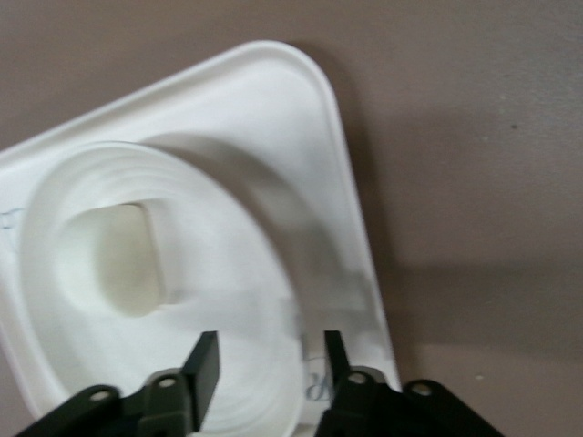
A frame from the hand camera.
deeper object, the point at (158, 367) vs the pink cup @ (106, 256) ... pink cup not found
camera range to the tray @ (332, 137) (centimeters) ... 16
camera-to-point at (244, 21) distance (centimeters) ... 17
plate position in the image ... (228, 274)
nearer item, the point at (193, 385) vs the point at (293, 281) ... point at (193, 385)
